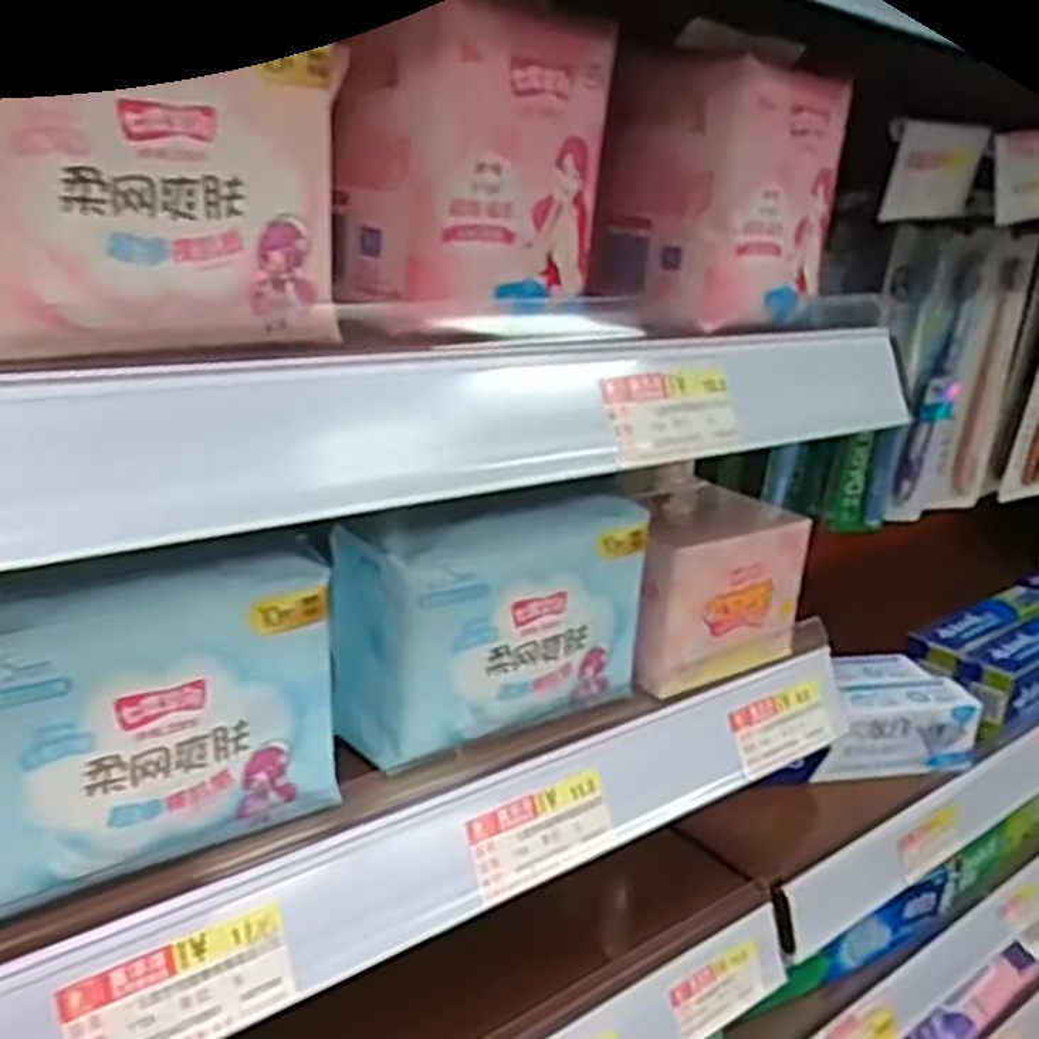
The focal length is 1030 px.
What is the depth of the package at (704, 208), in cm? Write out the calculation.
Opposite edges: (738, 55), (691, 331)
Real size: about 11.5 cm
Size in pixels = sqrt((738 - 691)^2 + (331 - 55)^2) = 280 px
Distance = focal length * real size / size in pixels = 1030 * 11.5 / 280 = 42.3 cm
